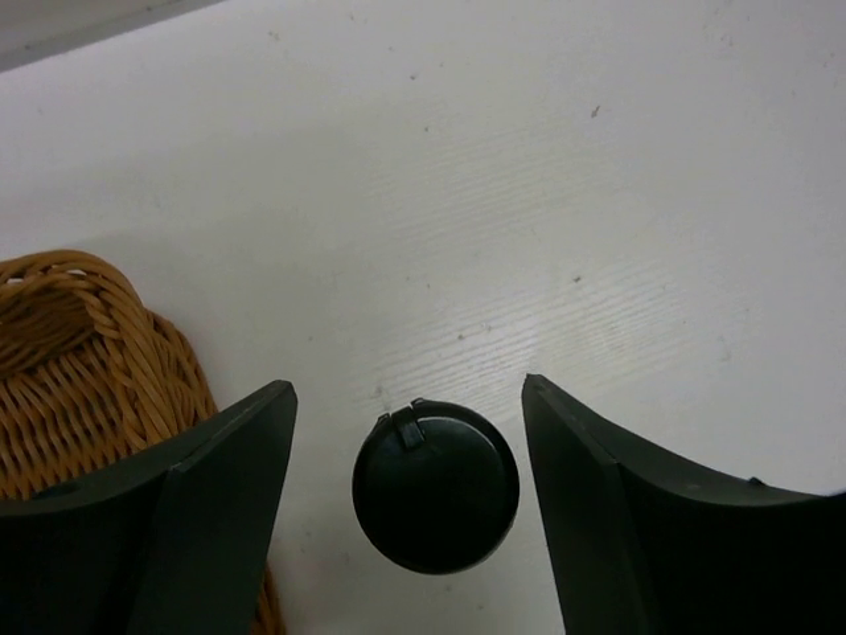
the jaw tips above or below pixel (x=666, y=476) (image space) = Above.
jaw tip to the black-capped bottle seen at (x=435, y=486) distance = 0.032 meters.
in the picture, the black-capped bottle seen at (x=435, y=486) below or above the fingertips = Below.
